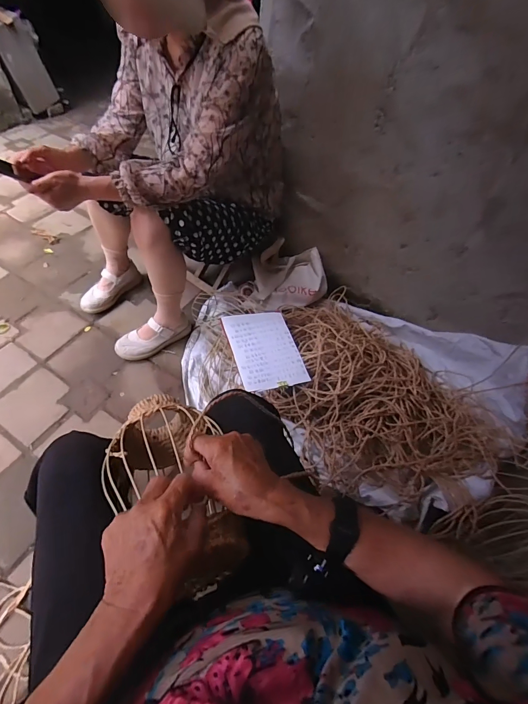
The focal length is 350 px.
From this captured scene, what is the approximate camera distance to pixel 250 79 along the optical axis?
711mm

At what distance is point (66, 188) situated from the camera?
72.0 centimetres

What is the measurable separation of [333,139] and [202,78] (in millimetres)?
428

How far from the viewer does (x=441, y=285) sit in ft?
3.704

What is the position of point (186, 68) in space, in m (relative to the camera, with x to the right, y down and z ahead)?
(-0.172, -0.627, 0.766)

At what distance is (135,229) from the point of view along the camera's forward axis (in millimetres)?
846

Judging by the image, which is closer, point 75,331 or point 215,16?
point 215,16

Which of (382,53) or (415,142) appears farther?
(415,142)

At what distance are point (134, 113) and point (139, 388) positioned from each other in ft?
2.474

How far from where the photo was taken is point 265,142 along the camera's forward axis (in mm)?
919

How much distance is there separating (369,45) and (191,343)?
926 millimetres

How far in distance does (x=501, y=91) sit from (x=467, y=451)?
2.905 feet

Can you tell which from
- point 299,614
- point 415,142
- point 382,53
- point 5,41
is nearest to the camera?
point 299,614

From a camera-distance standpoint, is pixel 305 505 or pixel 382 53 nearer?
pixel 305 505

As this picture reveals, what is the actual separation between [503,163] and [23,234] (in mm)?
1731

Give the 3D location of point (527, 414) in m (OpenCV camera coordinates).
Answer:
(0.810, 0.193, 1.068)

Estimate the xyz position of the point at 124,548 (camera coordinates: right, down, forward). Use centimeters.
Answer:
(-12.3, 17.3, 30.5)

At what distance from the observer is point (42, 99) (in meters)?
2.069

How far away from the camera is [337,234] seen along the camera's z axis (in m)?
1.234

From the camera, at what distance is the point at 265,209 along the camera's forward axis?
1082 millimetres

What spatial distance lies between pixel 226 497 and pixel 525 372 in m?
1.098

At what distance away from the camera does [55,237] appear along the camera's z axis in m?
1.453

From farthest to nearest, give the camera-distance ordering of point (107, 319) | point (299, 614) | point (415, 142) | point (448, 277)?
point (107, 319)
point (448, 277)
point (415, 142)
point (299, 614)
